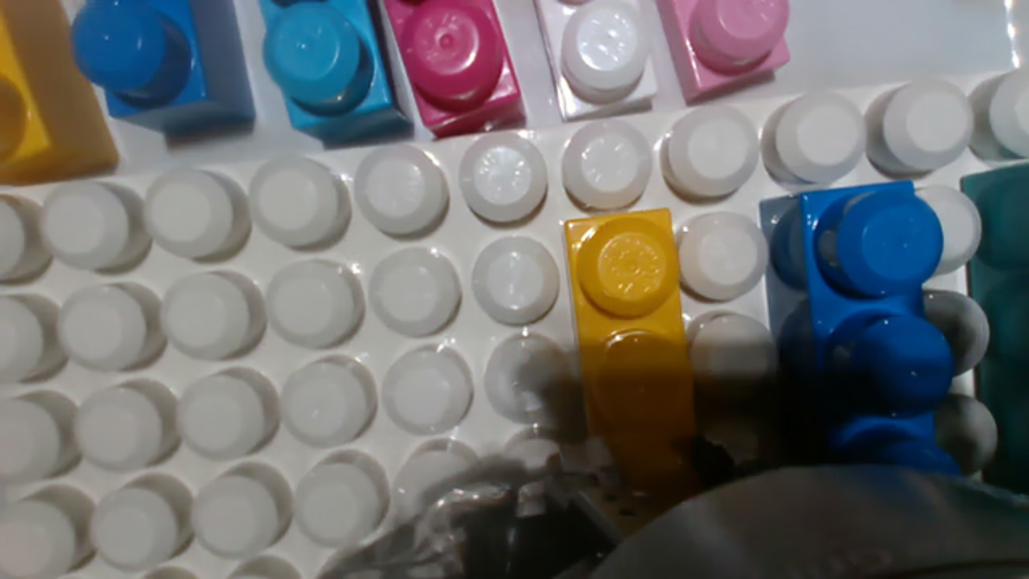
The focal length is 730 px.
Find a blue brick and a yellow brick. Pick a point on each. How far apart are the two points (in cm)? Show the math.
Blue brick: pixel (330, 73), depth ≈ 20.0 cm
Yellow brick: pixel (623, 258), depth ≈ 20.2 cm
Difference in the image plane ≈ 9.5 cm
Depth difference = 20.2 - 20.0 = 0.2 cm
Total distance = sqrt(difference in the image plane^2 + depth difference^2) = sqrt(9.5^2 + 0.2^2) = 9.5 cm
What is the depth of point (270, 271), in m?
0.227
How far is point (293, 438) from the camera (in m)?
0.230
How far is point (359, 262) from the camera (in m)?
0.228
